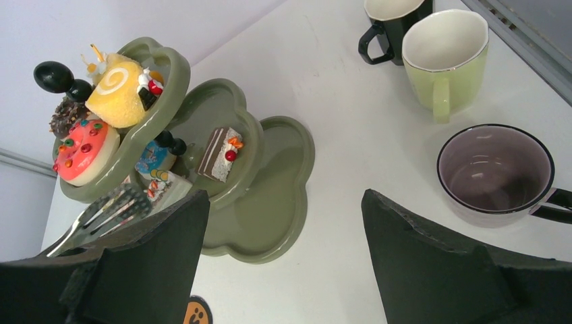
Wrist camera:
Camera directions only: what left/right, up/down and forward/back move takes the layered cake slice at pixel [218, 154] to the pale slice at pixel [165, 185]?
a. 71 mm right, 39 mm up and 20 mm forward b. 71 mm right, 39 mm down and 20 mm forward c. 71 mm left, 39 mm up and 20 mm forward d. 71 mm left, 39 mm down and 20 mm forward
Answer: d
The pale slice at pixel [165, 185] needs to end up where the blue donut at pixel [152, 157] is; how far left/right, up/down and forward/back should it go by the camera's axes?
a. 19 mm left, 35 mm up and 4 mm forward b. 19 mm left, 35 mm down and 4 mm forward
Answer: a
